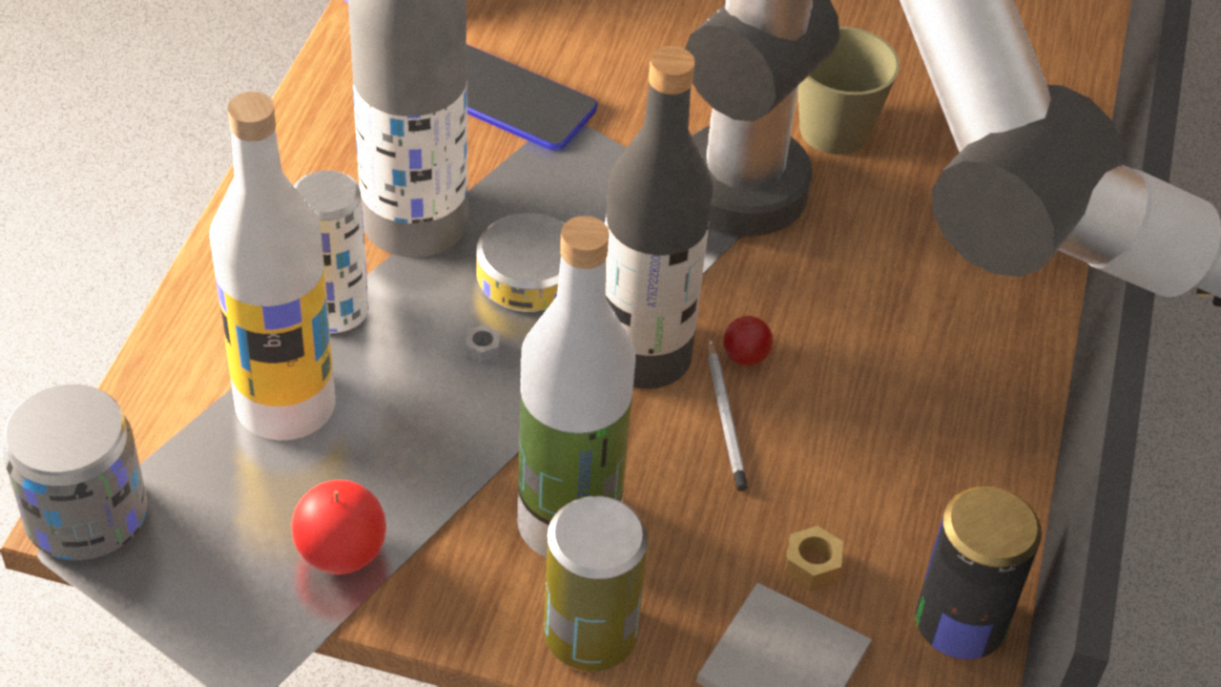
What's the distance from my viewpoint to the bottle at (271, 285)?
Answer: roughly 1.34 metres
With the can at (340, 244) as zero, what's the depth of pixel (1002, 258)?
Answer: roughly -0.23 metres
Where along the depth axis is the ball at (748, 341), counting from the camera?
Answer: roughly 1.52 metres
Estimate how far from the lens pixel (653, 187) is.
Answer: roughly 1.37 metres
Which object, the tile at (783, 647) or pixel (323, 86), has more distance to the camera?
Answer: pixel (323, 86)
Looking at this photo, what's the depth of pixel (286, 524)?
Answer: roughly 1.42 metres
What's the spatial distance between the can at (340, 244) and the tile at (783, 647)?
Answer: roughly 0.45 metres
